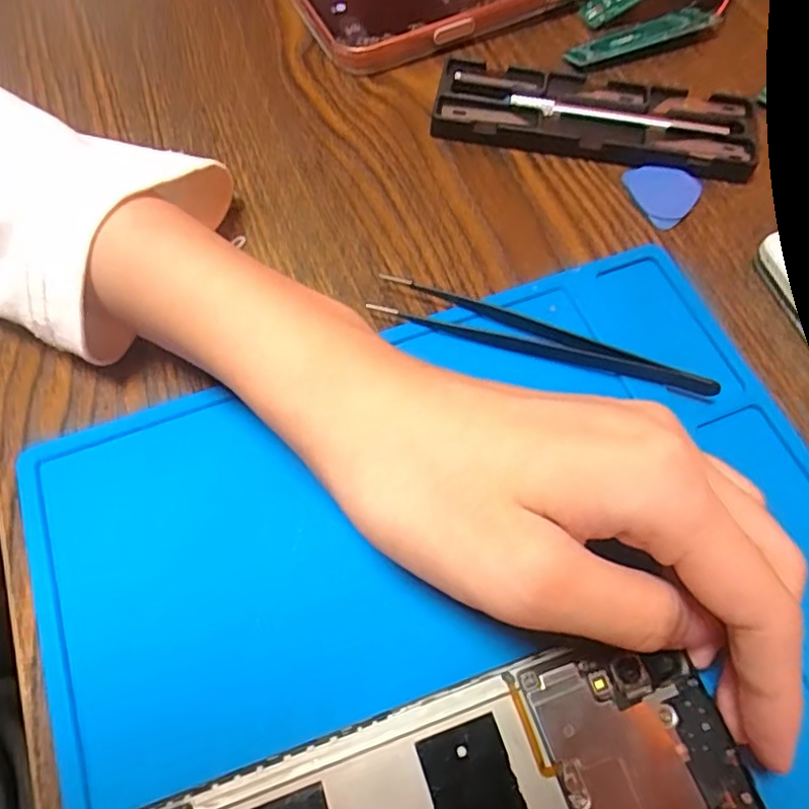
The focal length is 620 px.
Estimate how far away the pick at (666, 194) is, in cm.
24.1
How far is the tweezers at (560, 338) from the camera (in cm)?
20.7
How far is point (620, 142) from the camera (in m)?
0.249
